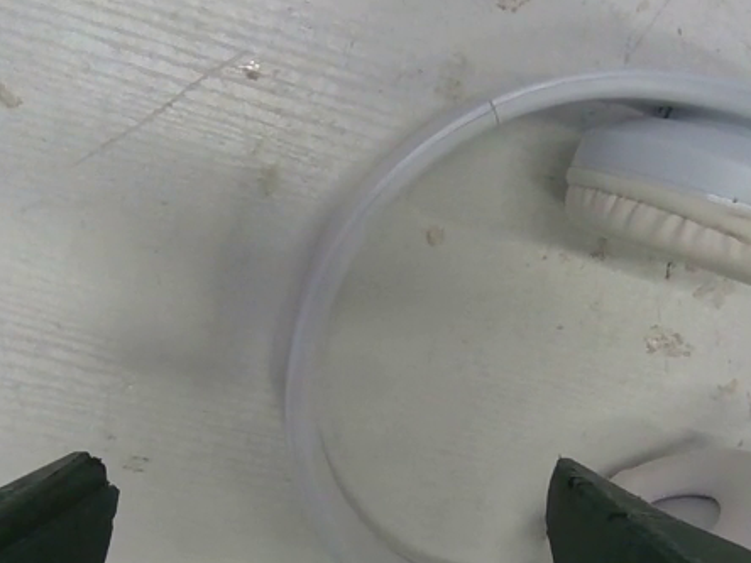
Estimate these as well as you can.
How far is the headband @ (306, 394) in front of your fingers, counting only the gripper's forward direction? 7.7 cm.
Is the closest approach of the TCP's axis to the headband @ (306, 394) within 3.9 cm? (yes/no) No.
